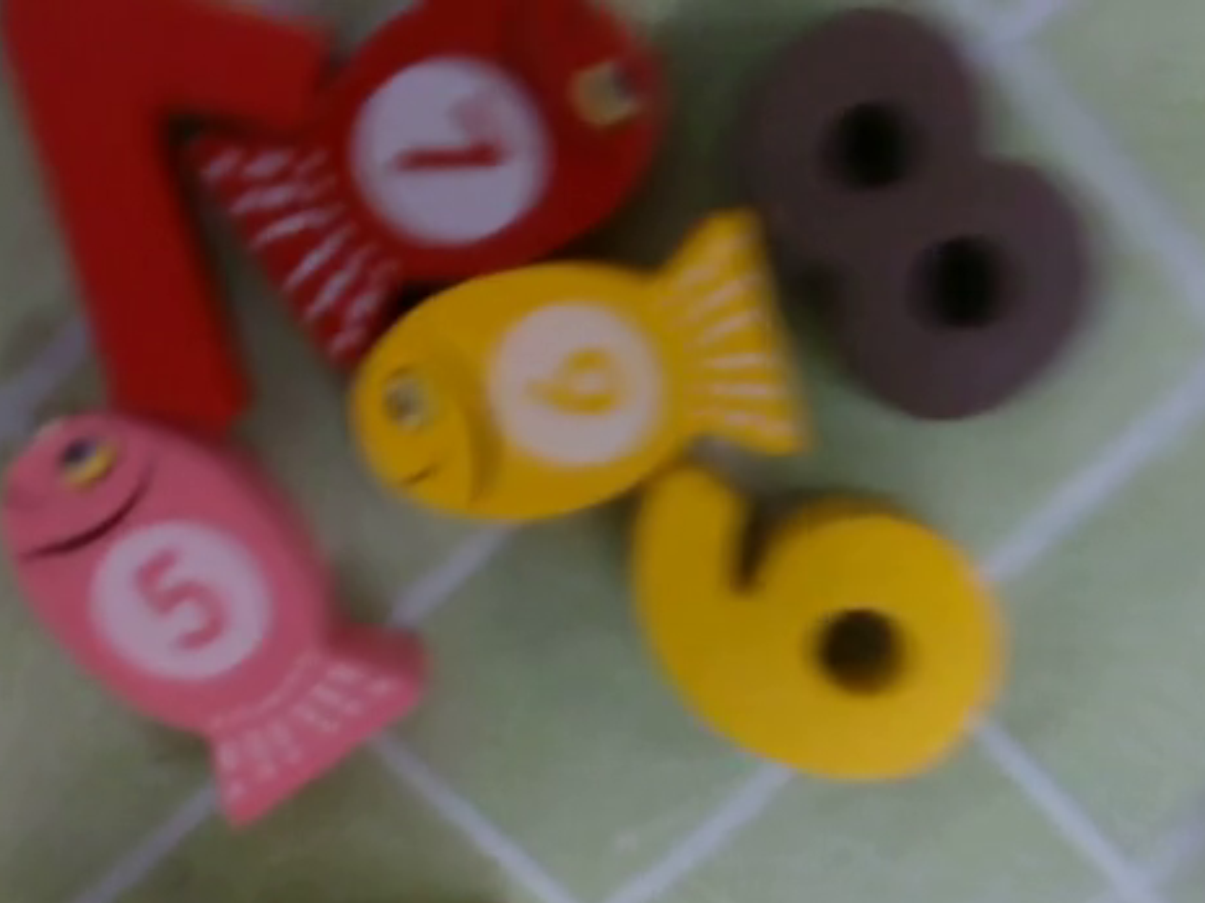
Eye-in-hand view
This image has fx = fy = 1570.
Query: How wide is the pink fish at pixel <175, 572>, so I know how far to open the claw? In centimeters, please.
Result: approximately 2.2 cm
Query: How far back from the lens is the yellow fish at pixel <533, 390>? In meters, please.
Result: approximately 0.140 m
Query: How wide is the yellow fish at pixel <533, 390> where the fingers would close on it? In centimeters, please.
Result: approximately 2.2 cm
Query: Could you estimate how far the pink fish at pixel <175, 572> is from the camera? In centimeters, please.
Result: approximately 14.0 cm
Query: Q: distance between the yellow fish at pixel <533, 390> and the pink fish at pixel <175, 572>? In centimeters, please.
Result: approximately 3.5 cm
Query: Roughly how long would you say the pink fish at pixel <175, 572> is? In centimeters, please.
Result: approximately 3.8 cm
